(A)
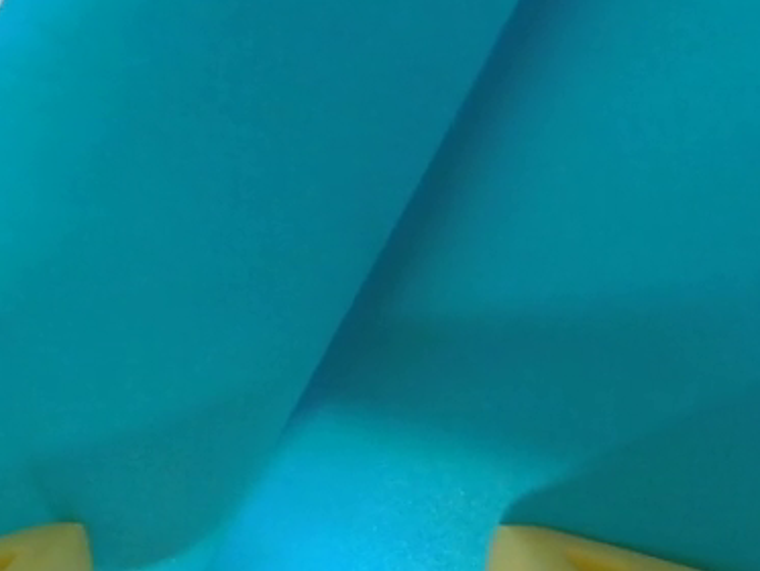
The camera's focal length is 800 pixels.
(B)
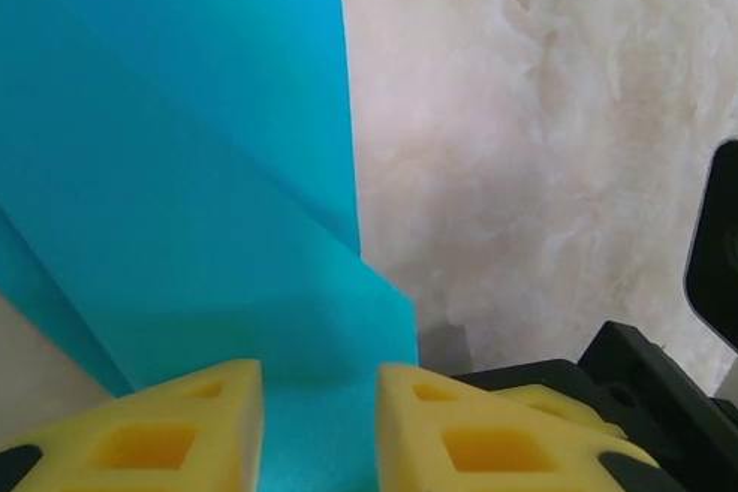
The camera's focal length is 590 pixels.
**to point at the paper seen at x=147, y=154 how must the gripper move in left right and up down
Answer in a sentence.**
Shift 2.4 cm to the left and 3.9 cm up.

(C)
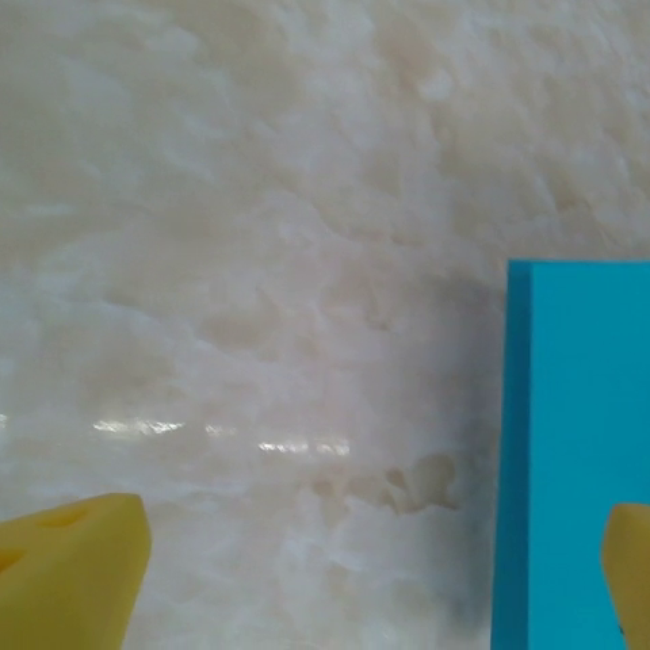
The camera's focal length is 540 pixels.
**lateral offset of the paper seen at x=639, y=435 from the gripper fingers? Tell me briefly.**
For the paper seen at x=639, y=435: 8.9 cm to the right.

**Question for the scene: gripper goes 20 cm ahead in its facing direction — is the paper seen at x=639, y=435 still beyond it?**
no

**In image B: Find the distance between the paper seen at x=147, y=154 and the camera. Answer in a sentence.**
It's roughly 8.0 cm from the lens.

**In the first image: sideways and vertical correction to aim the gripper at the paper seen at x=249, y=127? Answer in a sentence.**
Shift 0.4 cm to the left and 5.1 cm up.

